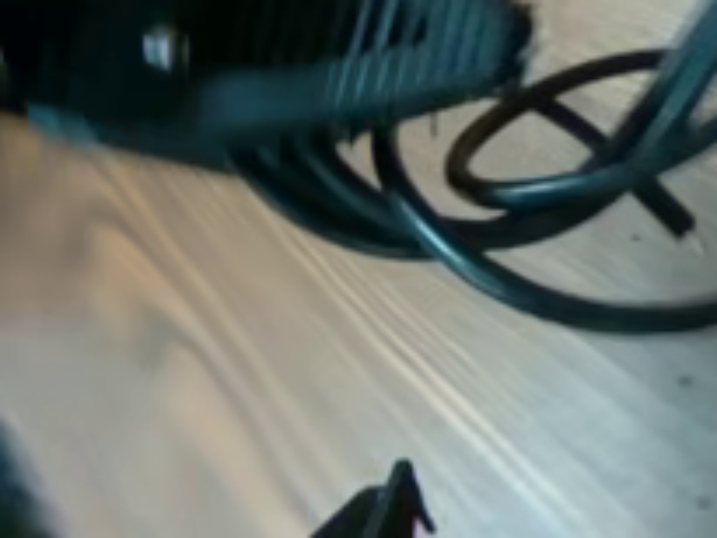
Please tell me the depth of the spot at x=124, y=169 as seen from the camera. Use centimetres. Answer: 73.2 centimetres
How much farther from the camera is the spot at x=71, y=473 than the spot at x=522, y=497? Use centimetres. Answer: 35.4 centimetres
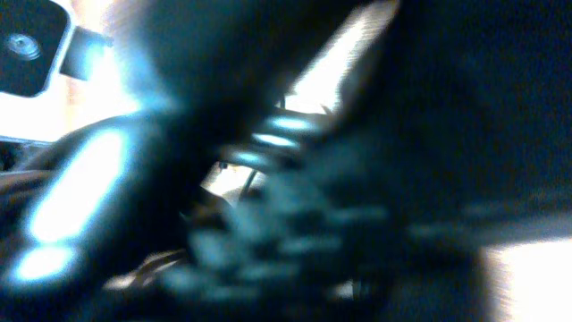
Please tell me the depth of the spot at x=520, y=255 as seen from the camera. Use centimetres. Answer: 22.5 centimetres
